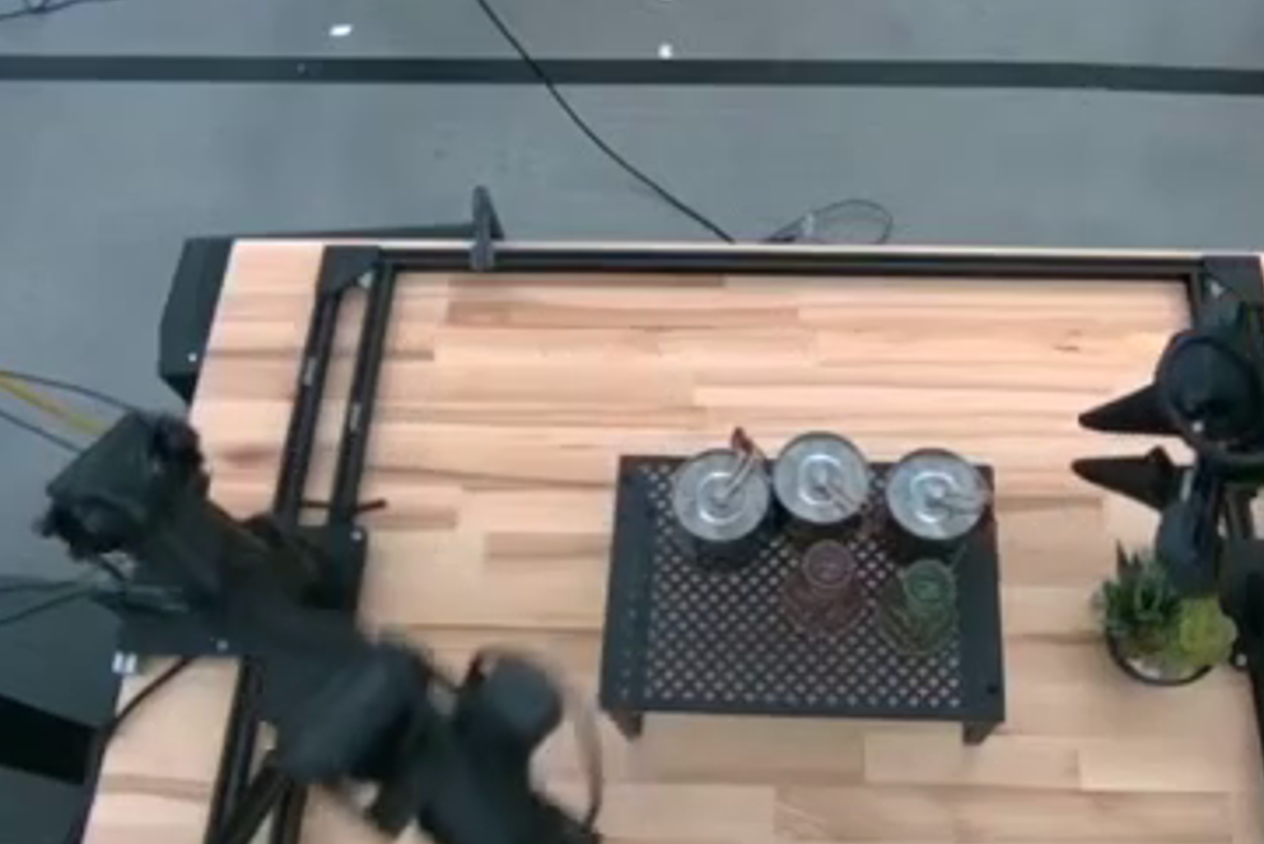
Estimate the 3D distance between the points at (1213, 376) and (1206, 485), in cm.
8.1
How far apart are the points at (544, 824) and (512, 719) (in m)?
0.120
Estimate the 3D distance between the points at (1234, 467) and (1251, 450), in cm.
2.5
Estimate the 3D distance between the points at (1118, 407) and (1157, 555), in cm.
12.1
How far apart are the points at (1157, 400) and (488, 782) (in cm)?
43.3
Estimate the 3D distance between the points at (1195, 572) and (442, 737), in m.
0.395
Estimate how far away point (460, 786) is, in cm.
55.5
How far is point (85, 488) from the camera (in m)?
0.595
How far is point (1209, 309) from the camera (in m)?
0.652
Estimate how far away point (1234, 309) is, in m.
0.646
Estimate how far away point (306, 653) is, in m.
0.540
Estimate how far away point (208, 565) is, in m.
0.571
